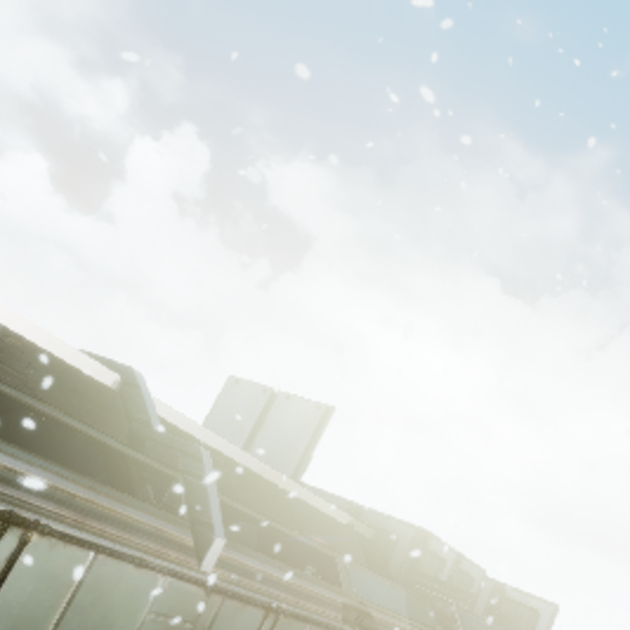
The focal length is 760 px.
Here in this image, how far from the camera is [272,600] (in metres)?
9.39

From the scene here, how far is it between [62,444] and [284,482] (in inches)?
161

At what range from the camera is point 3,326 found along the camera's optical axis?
9577mm

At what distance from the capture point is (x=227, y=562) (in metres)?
9.12

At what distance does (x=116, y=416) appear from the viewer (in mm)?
10251

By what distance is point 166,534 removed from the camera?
846 centimetres

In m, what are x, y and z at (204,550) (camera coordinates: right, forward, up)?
(-1.20, 8.68, -2.73)

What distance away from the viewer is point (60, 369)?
993cm

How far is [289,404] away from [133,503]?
10.9 metres

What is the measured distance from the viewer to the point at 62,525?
7222mm

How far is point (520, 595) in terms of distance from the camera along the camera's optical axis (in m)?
18.1

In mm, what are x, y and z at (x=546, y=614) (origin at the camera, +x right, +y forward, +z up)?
(5784, 17436, -7629)

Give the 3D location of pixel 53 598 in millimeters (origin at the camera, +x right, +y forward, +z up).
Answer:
(-2239, 7010, -2569)

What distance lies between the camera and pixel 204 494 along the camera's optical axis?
30.0 feet

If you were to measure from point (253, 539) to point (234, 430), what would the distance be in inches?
122
